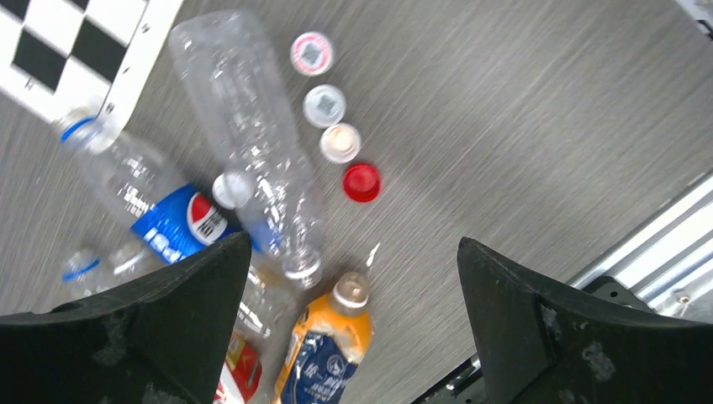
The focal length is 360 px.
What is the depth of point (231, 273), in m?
0.13
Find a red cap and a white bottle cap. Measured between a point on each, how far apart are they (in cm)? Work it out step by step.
Red cap: at (360, 181), depth ≈ 30.1 cm
White bottle cap: at (325, 101), depth ≈ 27.3 cm
Difference across the image ≈ 6.4 cm
Depth difference = 30.1 - 27.3 = 2.8 cm
Distance = √(difference across the image² + depth difference²) = √(6.4² + 2.8²) = 7.0 cm
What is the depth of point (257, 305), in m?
0.36
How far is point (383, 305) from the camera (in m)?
0.35
